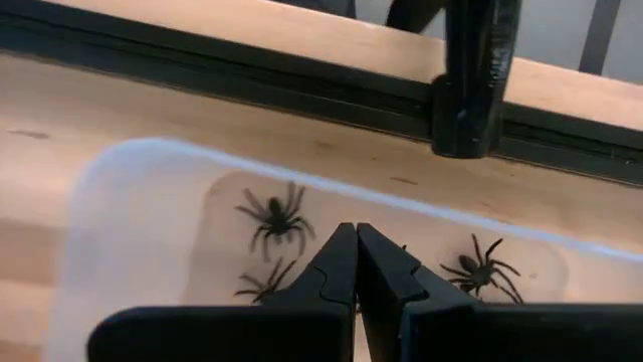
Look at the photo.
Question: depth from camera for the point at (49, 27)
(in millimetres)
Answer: 125 millimetres

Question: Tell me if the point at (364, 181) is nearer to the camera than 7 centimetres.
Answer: no

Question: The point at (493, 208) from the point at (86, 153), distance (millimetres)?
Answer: 179 millimetres

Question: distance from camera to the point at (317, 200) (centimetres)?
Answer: 14.2 centimetres

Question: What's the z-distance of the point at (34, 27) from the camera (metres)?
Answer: 0.126 metres

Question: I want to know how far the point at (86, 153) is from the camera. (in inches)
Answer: 5.5 inches

